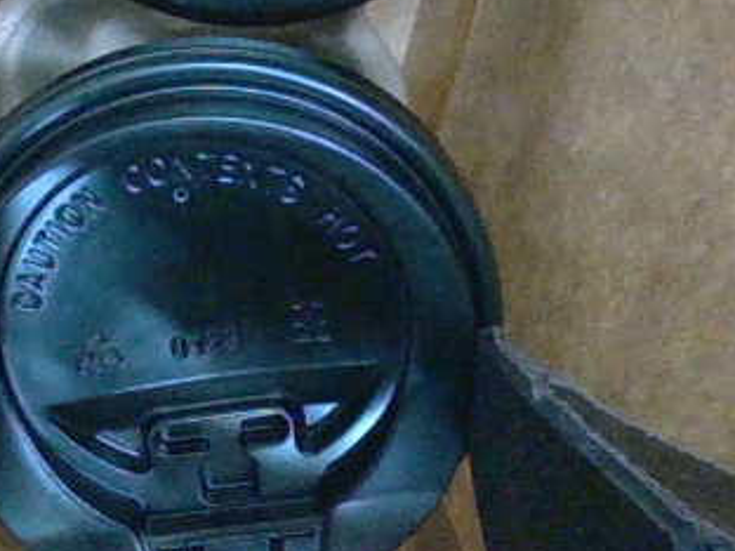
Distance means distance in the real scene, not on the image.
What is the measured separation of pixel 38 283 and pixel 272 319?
0.107 feet

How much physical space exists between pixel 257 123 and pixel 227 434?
0.148 feet

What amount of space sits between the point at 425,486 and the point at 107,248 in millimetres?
58

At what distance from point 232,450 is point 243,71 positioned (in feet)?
0.177

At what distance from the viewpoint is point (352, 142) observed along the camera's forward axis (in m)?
0.136

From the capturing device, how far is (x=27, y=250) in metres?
0.133

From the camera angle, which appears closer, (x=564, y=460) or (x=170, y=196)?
(x=564, y=460)

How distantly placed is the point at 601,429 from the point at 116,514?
73 mm

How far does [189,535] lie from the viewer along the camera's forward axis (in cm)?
14.9

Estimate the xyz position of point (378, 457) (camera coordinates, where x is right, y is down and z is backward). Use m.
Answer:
(0.001, 0.026, -0.150)

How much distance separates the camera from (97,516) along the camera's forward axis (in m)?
0.146

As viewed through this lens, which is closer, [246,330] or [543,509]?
[543,509]

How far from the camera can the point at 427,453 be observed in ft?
0.495

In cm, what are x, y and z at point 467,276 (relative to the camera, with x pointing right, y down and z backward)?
(1.3, 0.0, -14.5)

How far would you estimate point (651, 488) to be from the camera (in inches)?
3.73

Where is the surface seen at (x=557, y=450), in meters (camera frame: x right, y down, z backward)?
(0.020, 0.018, -0.112)

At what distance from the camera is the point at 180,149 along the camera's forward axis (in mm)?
132

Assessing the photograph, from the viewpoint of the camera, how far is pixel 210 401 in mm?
144

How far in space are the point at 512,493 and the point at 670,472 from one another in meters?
0.032

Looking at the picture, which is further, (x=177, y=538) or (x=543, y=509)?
(x=177, y=538)

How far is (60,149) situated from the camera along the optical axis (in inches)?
5.12
